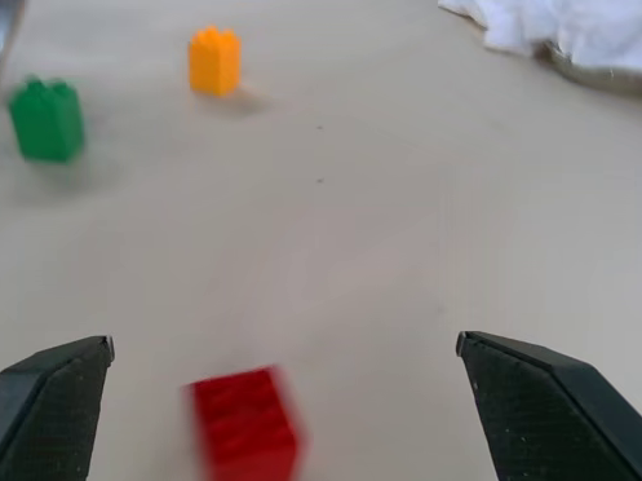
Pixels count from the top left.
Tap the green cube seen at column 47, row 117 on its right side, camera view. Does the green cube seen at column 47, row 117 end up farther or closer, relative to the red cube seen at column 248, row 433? farther
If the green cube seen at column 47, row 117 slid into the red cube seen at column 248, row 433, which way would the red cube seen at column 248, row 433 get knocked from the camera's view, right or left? right
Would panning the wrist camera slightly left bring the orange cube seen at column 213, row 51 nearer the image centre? yes
